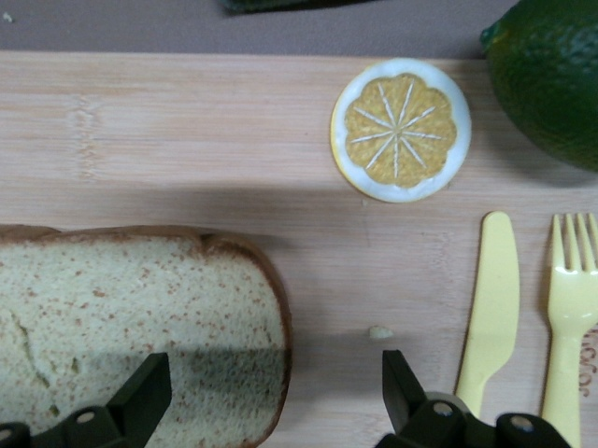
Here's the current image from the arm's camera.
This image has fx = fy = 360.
What's the range from the camera to point (538,258), in centimeters? Format: JSON
Answer: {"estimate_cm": 16.2}
How far away from the viewer does the lemon slice at pixel (403,131) sit, in centimeters? Format: JSON
Answer: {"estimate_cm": 15.0}
Looking at this photo, what's the depth of point (372,21), in centimeters? Format: JSON
Answer: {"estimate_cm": 15.5}
Depth to point (236,36), please. I need it in centimeters. Format: JSON
Answer: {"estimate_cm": 15.6}
Find the distance between point (100,390) and the camera. I need it in centimeters. Format: JSON
Answer: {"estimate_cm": 16.0}
how far apart point (106,230) and the lemon slice at pixel (403,131)
I need it in centimeters. Format: JSON
Answer: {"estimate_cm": 13.3}
